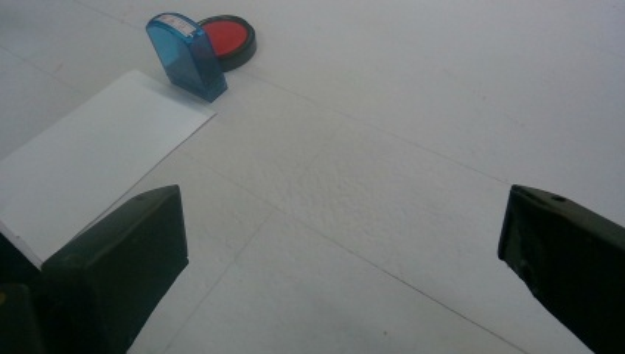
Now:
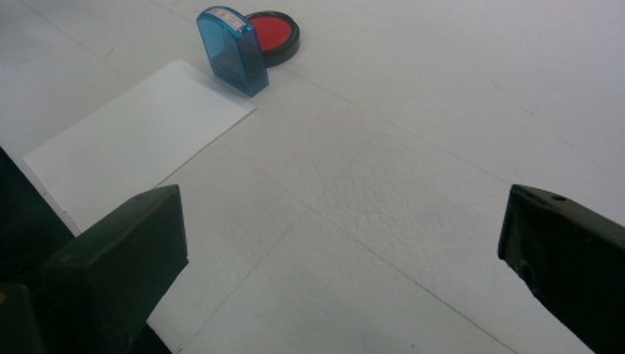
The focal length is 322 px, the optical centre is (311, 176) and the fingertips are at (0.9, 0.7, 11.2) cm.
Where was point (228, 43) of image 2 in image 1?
[180, 49]
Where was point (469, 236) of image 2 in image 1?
[433, 221]
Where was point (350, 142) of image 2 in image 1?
[312, 139]
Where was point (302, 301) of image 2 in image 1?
[274, 302]
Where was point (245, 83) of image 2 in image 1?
[203, 89]
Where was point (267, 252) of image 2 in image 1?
[235, 257]
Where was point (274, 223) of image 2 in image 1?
[241, 226]
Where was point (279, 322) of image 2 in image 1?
[252, 325]
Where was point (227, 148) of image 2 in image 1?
[189, 155]
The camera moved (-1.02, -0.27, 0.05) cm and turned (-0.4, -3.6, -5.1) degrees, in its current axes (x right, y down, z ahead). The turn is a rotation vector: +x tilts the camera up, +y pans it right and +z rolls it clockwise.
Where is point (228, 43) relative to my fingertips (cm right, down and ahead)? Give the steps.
In image 1: (180, 49)
Lens distortion: small
Corrected for the turn = (180, 49) rotated by (0.4, 3.6, 5.1) degrees = (214, 39)
Parallax in x = 214 - 228 = -14 px
Pixels from centre = 214 - 311 = -97 px
Depth = (focal length · move right - pixels from centre · move ahead) / parallax = (322 · (-1.02) - (-97) · 0.05) / (-14) = (-328.44 - (-4.85)) / (-14) = -323.59 / (-14) = 23.1 cm
Right of the camera ≈ -6.1 cm
Down from the camera ≈ -9.6 cm
Offset = (right, down, depth) - fingertips = (-6.1, -9.6, 23.1) - (0.9, 0.7, 11.2) = (-7.0, -10.3, 11.9) cm
Would the fingertips close on that exact spot? no
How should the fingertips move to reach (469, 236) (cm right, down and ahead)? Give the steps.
In image 1: (433, 221)
Lens distortion: small
Corrected for the turn = (433, 221) rotated by (0.4, 3.6, 5.1) degrees = (452, 232)
Parallax in x = 452 - 469 = -17 px
Pixels from centre = 452 - 311 = 141 px
Depth = (focal length · move right - pixels from centre · move ahead) / parallax = (322 · (-1.02) - 141 · 0.05) / (-17) = (-328.44 - 7.05) / (-17) = -335.49 / (-17) = 19.7 cm
Right of the camera = (x - centre x) · depth / focal length = (469 - 311) · 19.7 / 322 = 9.7 cm
Down from the camera = (y - centre y) · depth / focal length = (236 - 176) · 19.7 / 322 = 3.7 cm
Offset = (right, down, depth) - fingertips = (9.7, 3.7, 19.7) - (0.9, 0.7, 11.2) = (8.8, 3.0, 8.5) cm
Would the fingertips close on that exact spot? no
